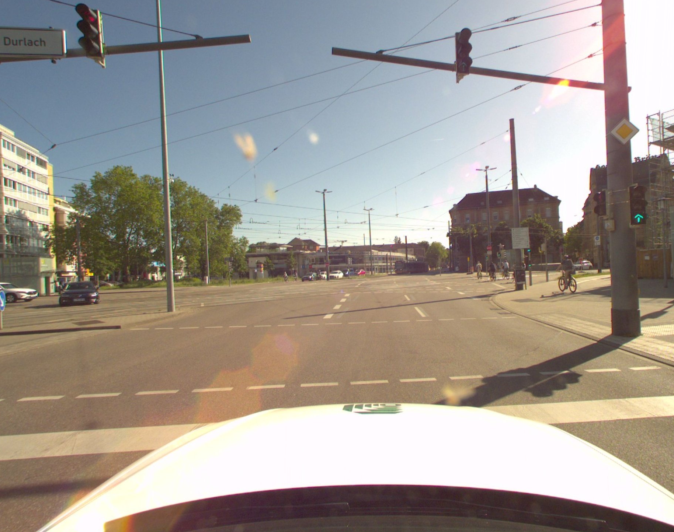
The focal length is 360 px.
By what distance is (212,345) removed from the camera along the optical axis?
26.2 ft

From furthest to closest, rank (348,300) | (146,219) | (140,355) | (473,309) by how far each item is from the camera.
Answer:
(146,219), (348,300), (473,309), (140,355)

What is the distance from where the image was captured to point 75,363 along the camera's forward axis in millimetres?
6804

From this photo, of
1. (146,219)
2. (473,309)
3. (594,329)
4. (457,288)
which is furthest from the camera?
(146,219)

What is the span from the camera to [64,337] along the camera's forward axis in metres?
9.63

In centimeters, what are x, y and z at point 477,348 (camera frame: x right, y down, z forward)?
(273, 157, 667)

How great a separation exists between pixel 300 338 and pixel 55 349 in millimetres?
5089

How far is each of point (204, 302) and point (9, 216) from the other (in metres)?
54.2

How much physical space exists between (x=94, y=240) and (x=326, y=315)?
63.1 metres

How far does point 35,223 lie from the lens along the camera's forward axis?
6250cm

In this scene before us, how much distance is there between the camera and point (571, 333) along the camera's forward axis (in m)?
7.86

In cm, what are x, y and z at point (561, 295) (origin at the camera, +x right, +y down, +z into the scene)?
(1032, 133, 1553)

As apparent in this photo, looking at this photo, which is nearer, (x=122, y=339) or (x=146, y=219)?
(x=122, y=339)

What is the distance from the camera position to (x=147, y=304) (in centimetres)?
2084

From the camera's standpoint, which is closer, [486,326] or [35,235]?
[486,326]

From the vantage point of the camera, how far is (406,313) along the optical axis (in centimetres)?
1253

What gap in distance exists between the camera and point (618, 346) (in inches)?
250

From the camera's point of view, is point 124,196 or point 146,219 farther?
point 146,219

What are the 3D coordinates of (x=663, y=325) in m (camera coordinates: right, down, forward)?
(7.51, 1.35, 7.55)

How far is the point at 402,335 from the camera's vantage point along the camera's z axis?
27.1 ft

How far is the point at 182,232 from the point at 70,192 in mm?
16829

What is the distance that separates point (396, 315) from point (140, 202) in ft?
190

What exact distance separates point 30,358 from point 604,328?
12211 millimetres
